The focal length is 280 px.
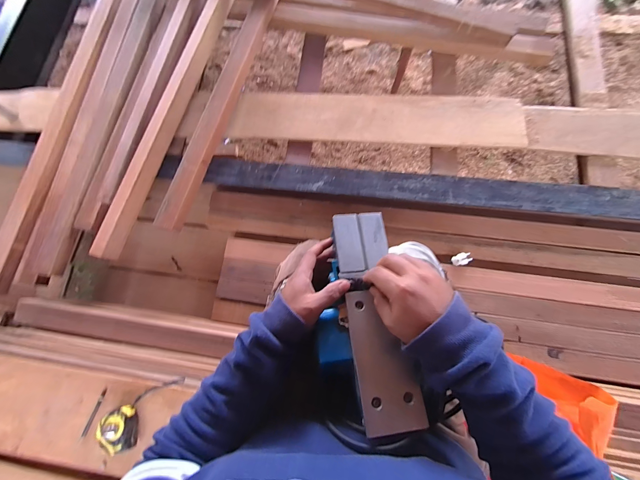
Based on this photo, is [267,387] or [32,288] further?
[32,288]

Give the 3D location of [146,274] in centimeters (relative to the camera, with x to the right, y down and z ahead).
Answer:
(-65.9, 13.1, 104.8)

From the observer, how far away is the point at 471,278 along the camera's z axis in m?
0.888

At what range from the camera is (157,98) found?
98.1 cm

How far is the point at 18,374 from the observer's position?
2.258 ft

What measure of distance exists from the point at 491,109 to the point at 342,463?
3.643 feet

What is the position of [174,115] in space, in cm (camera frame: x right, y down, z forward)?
(-51.7, -44.3, 98.4)

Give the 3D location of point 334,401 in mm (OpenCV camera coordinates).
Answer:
(19, 217, 372)

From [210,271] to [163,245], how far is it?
200 mm

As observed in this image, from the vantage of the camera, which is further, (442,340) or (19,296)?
(19,296)

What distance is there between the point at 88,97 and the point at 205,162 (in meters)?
0.629

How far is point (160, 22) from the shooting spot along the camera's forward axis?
1082mm

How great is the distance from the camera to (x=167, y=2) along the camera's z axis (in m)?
1.115

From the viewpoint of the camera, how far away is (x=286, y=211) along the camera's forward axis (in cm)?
101.8

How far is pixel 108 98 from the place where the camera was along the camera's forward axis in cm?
103.7

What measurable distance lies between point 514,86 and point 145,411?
2.778m

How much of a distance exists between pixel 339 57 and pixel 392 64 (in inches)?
16.54

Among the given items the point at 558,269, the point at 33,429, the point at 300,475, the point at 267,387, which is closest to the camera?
the point at 300,475

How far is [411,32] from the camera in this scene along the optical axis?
1.070 meters

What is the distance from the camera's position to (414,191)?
3.075 ft

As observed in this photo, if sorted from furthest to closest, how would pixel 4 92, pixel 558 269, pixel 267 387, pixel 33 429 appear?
pixel 4 92, pixel 558 269, pixel 33 429, pixel 267 387

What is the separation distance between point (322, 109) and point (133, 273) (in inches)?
36.79

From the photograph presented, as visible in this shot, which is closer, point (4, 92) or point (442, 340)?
point (442, 340)
